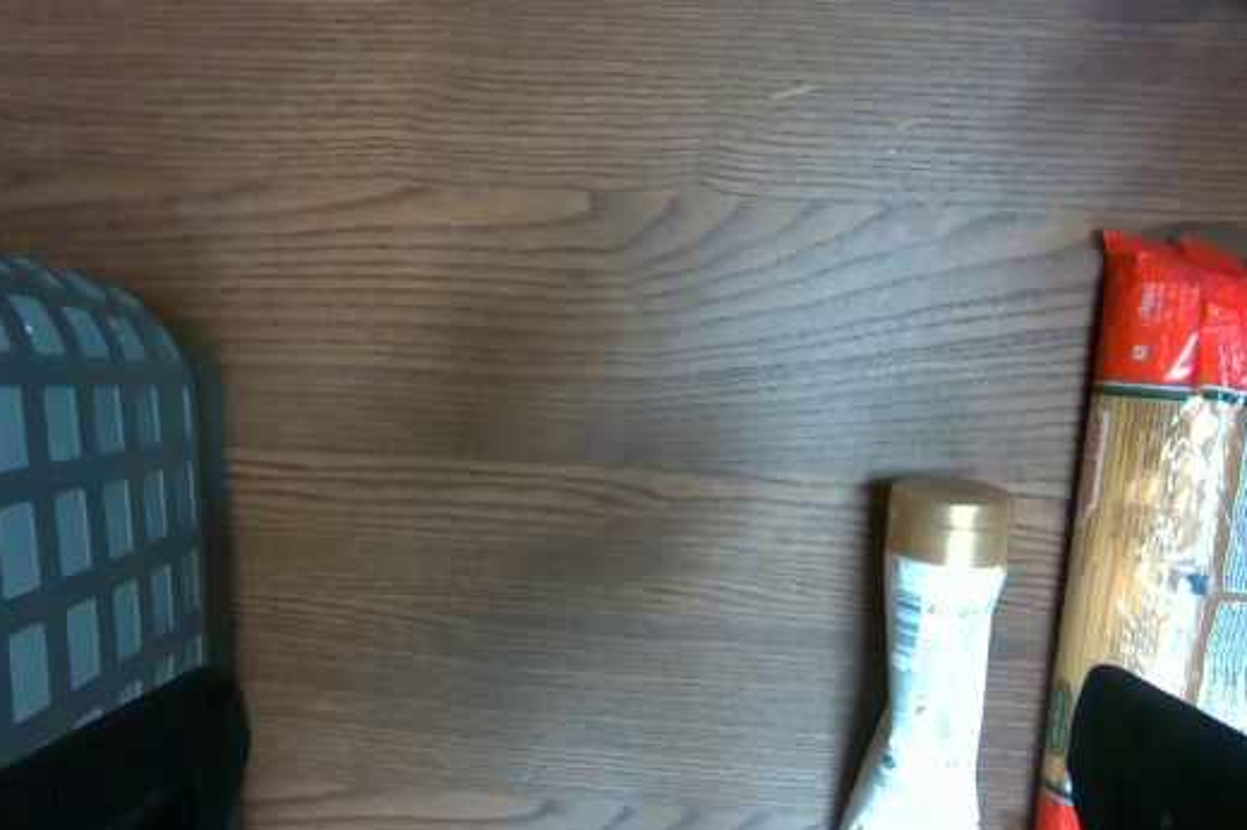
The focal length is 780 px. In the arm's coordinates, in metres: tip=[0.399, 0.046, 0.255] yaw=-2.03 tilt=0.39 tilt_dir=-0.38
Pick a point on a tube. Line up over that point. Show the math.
Tube: pixel (912, 812)
Where the gripper would land: (663, 470)
Gap right in the picture ~ 0.105 m
Gap up in the picture ~ -0.136 m
Picture right, in the arm's axes = (cos(yaw), sin(yaw)) = (cos(-2.03), sin(-2.03)) = (-0.443, -0.896)
Picture up, in the arm's axes = (-sin(yaw), cos(yaw)) = (0.896, -0.443)
Move = gap right * picture right + gap up * picture up = 0.105 * (-0.443, -0.896) + (-0.136) * (0.896, -0.443) = (-0.168, -0.034) m
Goal = tip + move = (0.399, 0.046) + (-0.168, -0.034) = (0.231, 0.012) m
Distance to move = sqrt((-0.168)**2 + (-0.034)**2) = 0.171 m
Lined up already (within 0.02 m)? 0.171 >= 0.02, so no
